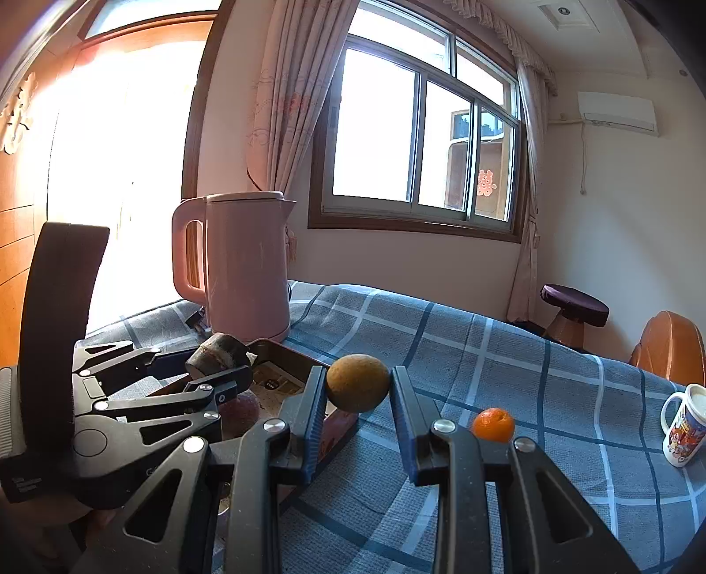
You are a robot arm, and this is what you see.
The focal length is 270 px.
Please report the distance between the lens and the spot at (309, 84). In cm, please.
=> 78.8
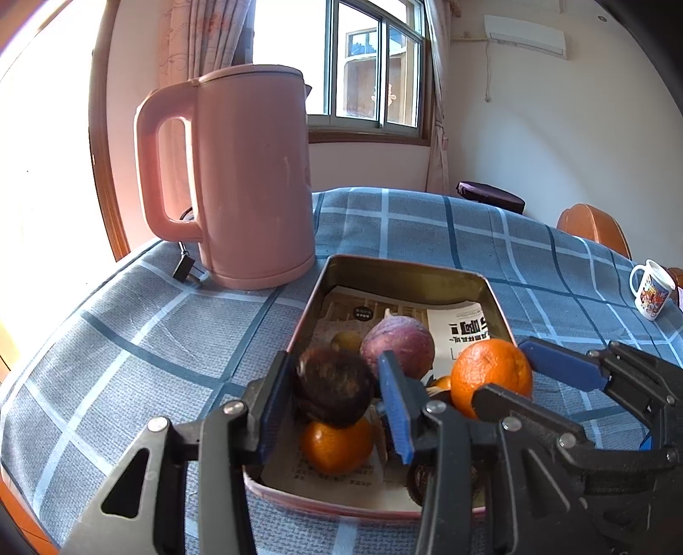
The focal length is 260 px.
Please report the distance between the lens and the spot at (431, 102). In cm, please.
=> 171.3
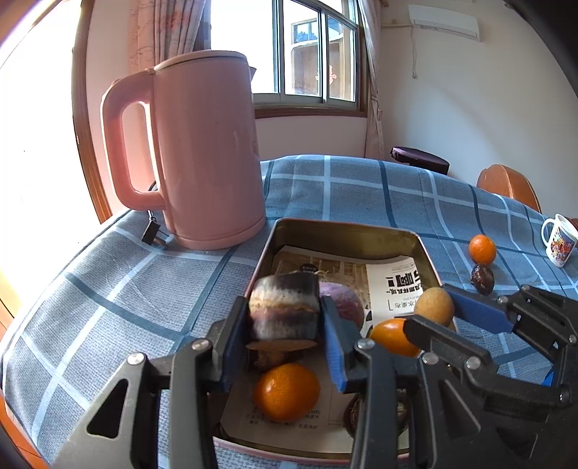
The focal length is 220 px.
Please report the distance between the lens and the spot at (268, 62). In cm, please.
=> 102.4
